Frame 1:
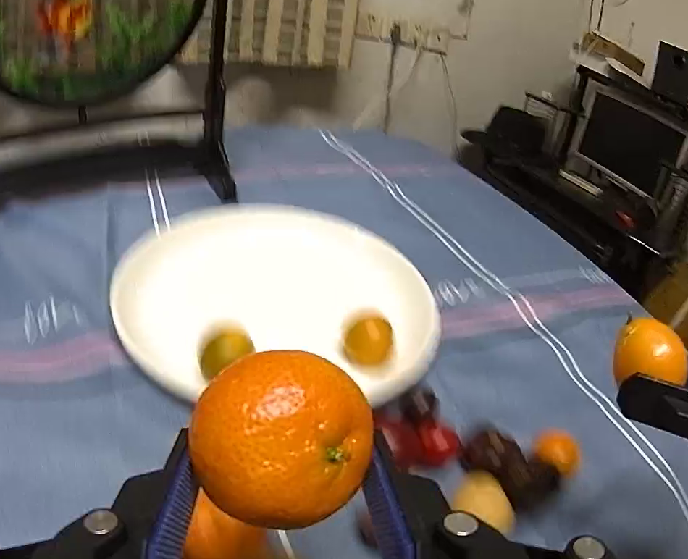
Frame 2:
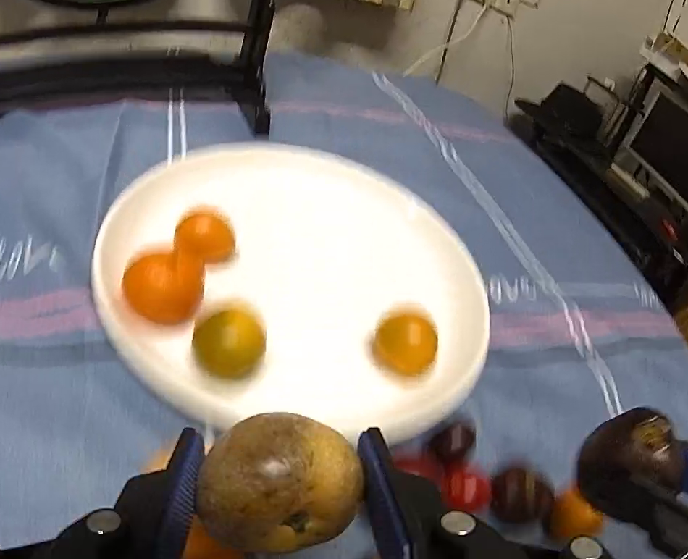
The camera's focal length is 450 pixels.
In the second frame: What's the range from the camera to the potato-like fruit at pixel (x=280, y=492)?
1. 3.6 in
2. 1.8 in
1
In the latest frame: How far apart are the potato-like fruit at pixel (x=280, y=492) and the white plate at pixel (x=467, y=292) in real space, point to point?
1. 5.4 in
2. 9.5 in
2
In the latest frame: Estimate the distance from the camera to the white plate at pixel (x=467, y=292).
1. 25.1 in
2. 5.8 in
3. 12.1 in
3
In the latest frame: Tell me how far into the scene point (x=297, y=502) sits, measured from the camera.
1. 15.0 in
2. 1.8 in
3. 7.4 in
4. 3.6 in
4
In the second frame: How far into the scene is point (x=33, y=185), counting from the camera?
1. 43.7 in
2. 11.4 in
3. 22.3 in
2
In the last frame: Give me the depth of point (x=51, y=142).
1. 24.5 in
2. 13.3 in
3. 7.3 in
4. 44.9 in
2
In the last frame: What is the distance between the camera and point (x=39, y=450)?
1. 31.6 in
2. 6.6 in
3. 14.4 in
2
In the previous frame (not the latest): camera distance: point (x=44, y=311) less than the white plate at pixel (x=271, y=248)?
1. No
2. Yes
2
